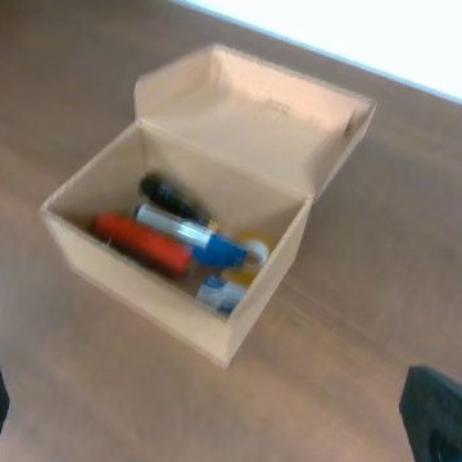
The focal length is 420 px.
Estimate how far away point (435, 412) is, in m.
0.080
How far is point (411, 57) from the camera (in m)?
0.586
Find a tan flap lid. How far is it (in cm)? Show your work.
Pixel: (262, 116)
Endpoints: (153, 72), (349, 152)
Apparent size = sqrt((349 - 153)**2 + (152 - 72)**2) = 212 px
True size ~ 21.3 cm
Distance = focal length * true size / apparent size = 420 * 21.3 / 212 = 42.2 cm
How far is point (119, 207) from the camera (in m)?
0.454
